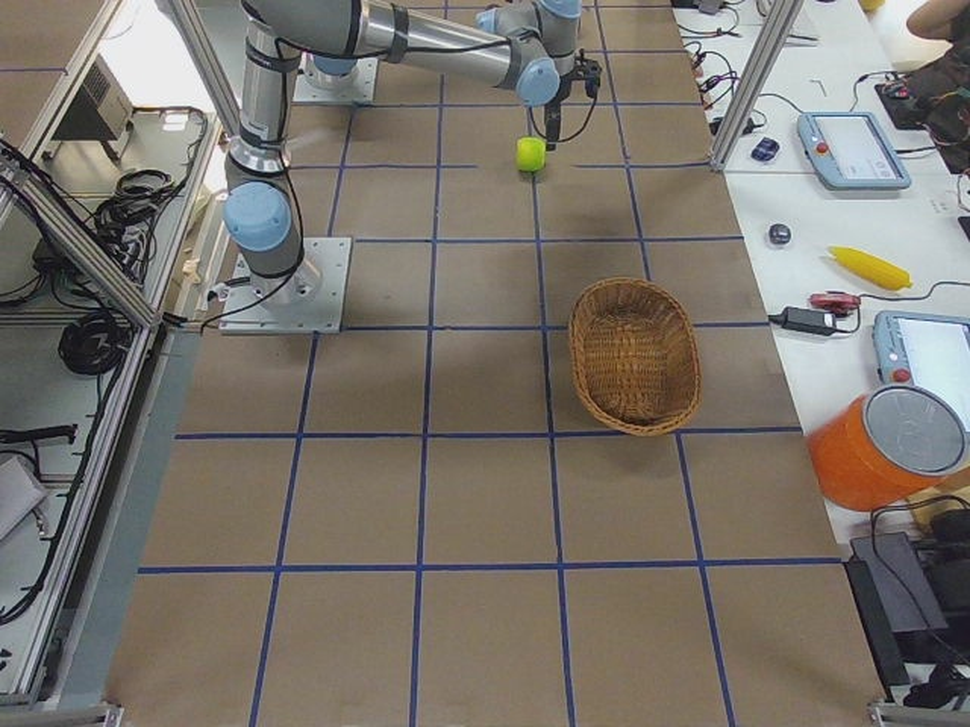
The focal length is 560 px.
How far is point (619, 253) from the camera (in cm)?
127.7
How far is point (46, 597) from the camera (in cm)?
153.9
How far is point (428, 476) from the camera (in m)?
1.03
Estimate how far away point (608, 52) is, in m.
1.66
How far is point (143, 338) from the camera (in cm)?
194.5
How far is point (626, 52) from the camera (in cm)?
165.3
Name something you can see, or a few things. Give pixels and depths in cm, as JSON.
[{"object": "blue checkered pouch", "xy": [766, 149], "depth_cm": 152.9}, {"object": "dark round puck", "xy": [778, 234], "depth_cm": 138.7}, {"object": "black cable coil", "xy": [94, 344], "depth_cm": 197.0}, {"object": "black power adapter", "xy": [802, 318], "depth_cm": 125.7}, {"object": "orange cylinder container", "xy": [888, 444], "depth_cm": 91.2}, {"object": "wicker basket", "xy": [637, 370], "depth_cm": 111.1}]
